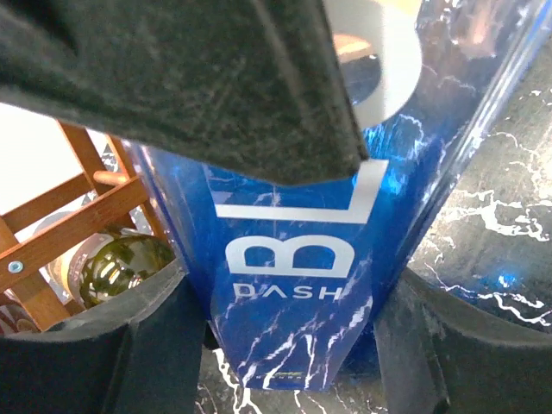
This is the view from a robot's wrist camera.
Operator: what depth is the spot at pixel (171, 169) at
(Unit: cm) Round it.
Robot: 7 cm
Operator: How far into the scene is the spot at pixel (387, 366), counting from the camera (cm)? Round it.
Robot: 9 cm
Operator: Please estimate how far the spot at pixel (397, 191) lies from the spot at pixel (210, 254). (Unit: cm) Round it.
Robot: 4 cm
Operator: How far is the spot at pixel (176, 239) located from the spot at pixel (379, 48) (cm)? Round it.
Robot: 6 cm
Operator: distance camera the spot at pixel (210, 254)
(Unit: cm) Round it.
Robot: 8 cm
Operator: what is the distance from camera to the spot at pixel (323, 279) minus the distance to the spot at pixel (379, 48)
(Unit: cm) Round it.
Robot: 4 cm
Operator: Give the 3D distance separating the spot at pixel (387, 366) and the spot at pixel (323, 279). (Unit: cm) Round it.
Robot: 3 cm
